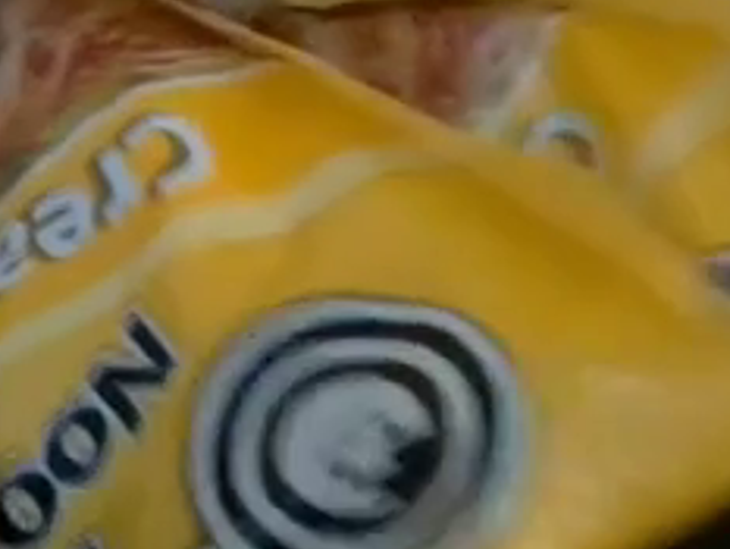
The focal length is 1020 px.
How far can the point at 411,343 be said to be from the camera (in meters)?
0.076

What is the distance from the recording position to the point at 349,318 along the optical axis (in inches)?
3.04

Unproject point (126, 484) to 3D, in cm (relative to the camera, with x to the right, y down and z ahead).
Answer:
(-1.9, 1.6, 7.8)

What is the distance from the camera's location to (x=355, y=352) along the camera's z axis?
0.076 m

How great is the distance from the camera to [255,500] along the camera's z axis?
75mm

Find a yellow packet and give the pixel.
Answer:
(421, 396)

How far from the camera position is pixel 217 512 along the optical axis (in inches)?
2.96

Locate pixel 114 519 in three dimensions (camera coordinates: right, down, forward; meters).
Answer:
(-0.020, 0.019, 0.078)

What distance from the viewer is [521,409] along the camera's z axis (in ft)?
0.250

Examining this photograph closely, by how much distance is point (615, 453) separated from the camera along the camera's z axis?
7.7 centimetres

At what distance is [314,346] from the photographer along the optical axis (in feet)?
0.252
